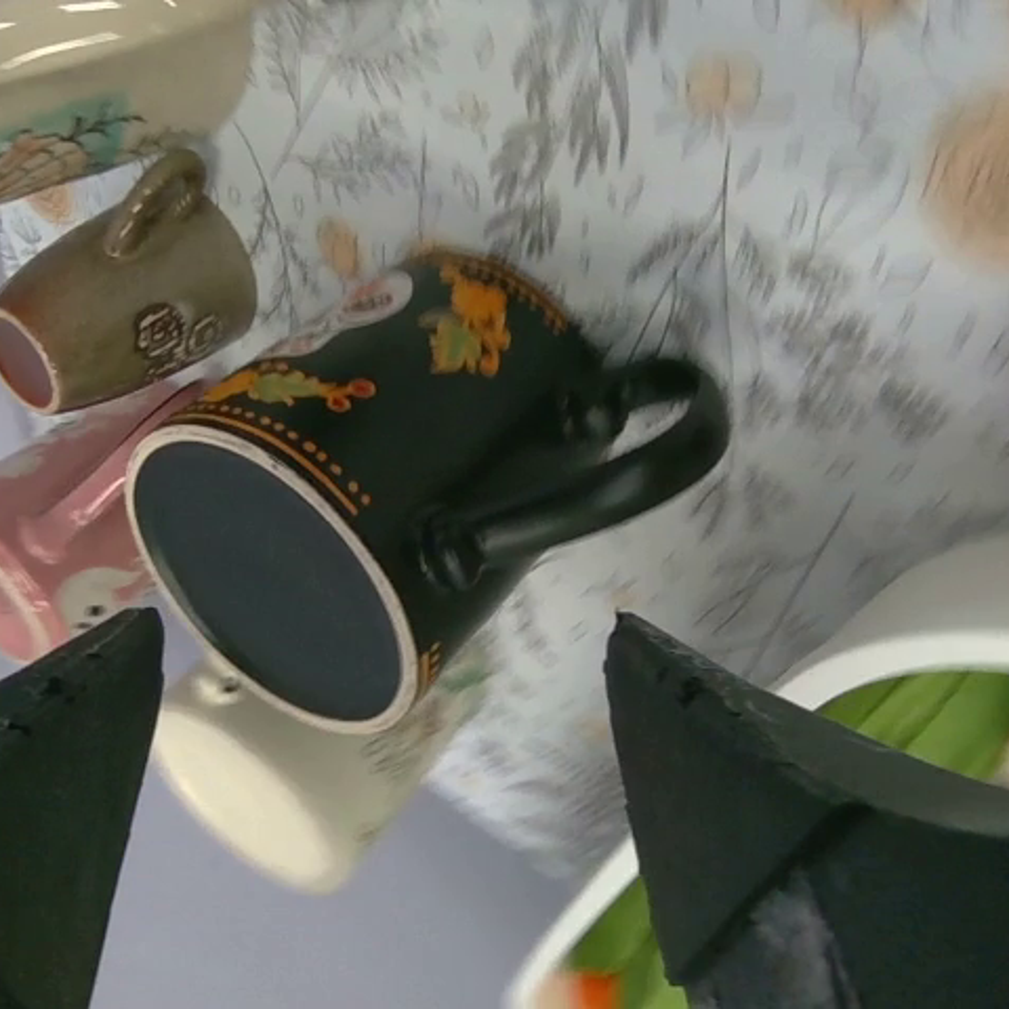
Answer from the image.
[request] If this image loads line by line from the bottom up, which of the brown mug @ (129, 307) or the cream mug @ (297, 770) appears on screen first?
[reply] the cream mug
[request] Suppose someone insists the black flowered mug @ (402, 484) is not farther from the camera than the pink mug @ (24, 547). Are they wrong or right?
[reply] right
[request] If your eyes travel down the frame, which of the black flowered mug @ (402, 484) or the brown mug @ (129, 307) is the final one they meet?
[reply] the black flowered mug
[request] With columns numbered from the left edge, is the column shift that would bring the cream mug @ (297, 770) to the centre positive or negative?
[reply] positive
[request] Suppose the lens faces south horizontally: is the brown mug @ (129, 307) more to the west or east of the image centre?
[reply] east
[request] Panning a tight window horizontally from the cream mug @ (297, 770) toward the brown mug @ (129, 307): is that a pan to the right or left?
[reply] left
